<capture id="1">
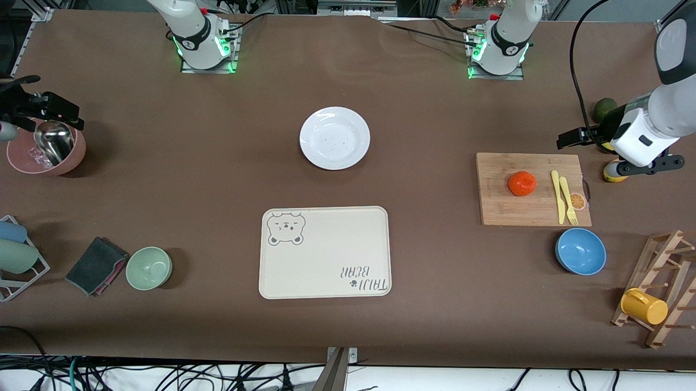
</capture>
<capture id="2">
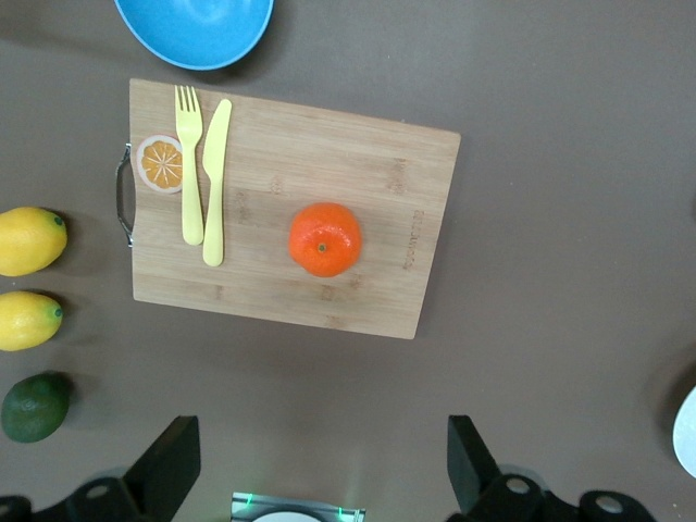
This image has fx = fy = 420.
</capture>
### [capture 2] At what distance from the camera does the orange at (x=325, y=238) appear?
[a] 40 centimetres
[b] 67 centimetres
[a]

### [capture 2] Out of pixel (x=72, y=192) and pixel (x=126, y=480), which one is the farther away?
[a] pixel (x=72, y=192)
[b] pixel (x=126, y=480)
[a]

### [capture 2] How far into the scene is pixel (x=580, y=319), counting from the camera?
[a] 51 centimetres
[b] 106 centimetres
[a]

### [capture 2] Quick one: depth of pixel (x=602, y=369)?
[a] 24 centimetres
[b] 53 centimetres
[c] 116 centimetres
[b]

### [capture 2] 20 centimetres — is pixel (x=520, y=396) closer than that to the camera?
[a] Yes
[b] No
[b]

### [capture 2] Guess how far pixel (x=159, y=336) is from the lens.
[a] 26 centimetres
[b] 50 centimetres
[b]

